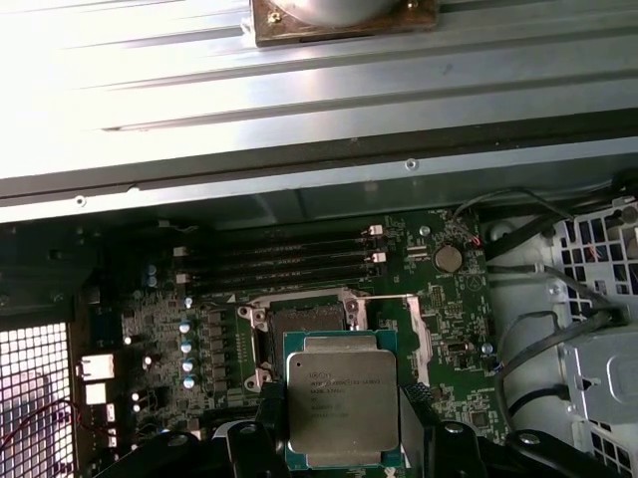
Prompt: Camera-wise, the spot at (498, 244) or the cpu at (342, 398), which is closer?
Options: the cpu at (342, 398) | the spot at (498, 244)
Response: the cpu at (342, 398)

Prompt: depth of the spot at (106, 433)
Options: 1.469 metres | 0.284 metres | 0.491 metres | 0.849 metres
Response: 0.284 metres

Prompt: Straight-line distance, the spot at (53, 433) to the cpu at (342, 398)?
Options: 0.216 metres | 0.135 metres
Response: 0.216 metres

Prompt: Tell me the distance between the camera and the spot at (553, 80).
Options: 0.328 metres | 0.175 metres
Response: 0.328 metres

